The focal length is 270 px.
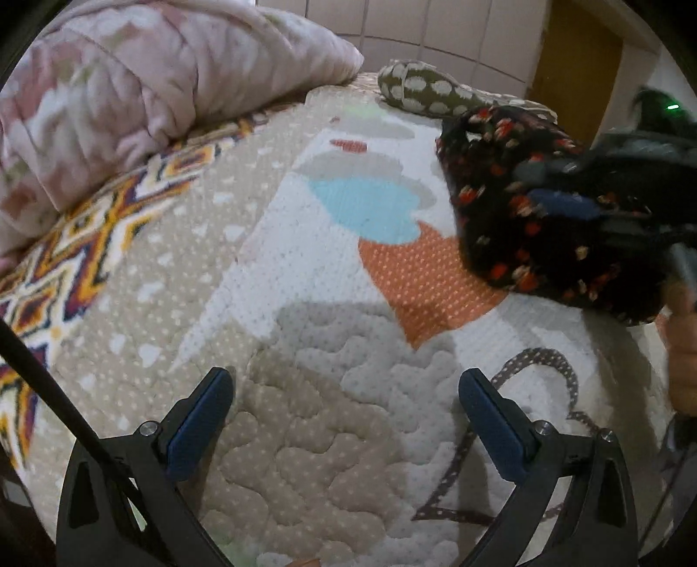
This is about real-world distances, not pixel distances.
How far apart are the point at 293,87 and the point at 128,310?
1.680 ft

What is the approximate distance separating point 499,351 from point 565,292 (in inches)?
3.11

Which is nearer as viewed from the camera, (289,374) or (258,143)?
(289,374)

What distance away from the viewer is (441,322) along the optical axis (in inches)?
5.47

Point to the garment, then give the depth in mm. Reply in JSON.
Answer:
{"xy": [522, 210], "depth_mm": 132}

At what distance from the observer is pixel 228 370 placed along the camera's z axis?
109mm

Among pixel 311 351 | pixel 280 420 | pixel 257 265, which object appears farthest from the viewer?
pixel 257 265

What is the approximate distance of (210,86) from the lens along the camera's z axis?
0.832 ft

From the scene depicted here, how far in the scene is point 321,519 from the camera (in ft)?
0.236

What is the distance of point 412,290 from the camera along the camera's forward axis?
0.492ft

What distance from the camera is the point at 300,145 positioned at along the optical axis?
261 millimetres

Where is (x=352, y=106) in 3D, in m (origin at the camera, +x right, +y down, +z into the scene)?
(0.011, -0.341, 0.408)

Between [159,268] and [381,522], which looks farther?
[159,268]

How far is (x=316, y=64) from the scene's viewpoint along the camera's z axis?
410 mm

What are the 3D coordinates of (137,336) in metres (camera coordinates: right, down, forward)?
(-0.112, 0.023, 0.111)

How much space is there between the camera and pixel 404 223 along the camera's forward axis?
0.618ft

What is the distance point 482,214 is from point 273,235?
13.9cm

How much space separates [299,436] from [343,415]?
20mm
